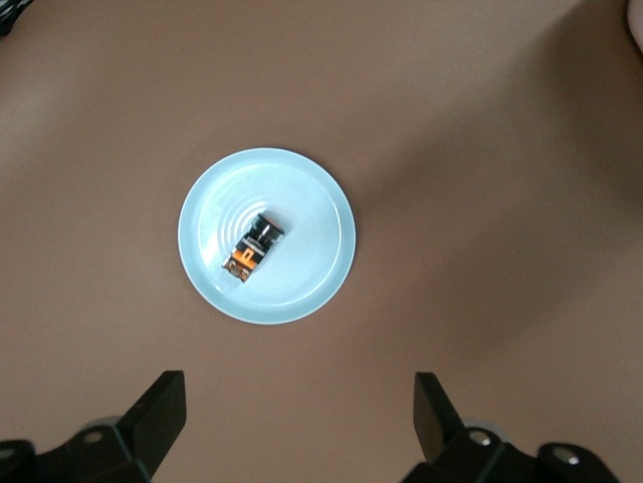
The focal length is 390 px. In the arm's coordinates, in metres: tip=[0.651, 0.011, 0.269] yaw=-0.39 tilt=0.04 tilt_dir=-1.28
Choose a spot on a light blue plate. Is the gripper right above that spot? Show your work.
Light blue plate: at (304, 269)
Where the gripper would land: (309, 273)
Offset right in the picture ≈ -0.004 m
Offset up in the picture ≈ 0.005 m
Picture right, in the arm's axes = (cos(yaw), sin(yaw)) = (cos(-0.39), sin(-0.39)) = (0.925, -0.380)
Picture up, in the arm's axes = (-sin(yaw), cos(yaw)) = (0.380, 0.925)
Move = offset right × picture right + offset up × picture up = -0.004 × (0.925, -0.380) + 0.005 × (0.380, 0.925) = (-0.002, 0.006) m
Goal = tip + move = (0.651, 0.011) + (-0.002, 0.006) = (0.649, 0.017) m
Distance to move = √((-0.002)² + 0.006²) = 0.006 m
Lined up (within 0.02 m)? 0.006 < 0.02, so yes
